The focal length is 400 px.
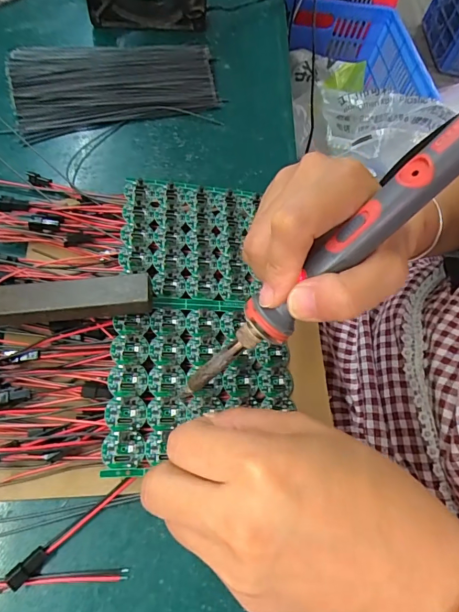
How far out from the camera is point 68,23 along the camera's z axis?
0.41 meters

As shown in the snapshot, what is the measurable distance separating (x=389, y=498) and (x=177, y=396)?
12.0cm

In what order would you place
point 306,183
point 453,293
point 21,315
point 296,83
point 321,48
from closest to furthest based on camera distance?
point 306,183 → point 21,315 → point 453,293 → point 296,83 → point 321,48

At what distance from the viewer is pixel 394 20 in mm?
1088

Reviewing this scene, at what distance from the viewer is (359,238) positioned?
178mm

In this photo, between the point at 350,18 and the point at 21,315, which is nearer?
the point at 21,315

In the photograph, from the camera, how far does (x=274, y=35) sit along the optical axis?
0.45 metres

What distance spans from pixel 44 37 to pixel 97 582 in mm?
456

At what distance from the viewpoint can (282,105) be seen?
39.0 cm

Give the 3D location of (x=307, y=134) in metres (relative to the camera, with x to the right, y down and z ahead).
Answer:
(0.143, -0.315, 0.735)

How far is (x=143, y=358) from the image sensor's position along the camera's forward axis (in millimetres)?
239

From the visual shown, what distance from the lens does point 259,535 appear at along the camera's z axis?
144 mm

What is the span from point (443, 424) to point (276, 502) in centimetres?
18.1

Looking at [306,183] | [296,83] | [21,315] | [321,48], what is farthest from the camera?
[321,48]

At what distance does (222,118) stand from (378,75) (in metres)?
1.05

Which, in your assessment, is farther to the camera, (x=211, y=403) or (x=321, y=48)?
(x=321, y=48)

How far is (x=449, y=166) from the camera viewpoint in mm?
165

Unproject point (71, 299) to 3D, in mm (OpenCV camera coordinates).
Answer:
(-89, -4, 229)

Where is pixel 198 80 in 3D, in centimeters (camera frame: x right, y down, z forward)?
(-2.8, -20.9, 37.0)

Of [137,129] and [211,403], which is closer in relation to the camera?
[211,403]

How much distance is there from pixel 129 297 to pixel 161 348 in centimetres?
3.7

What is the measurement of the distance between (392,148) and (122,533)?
2.426ft

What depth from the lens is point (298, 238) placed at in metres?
0.17
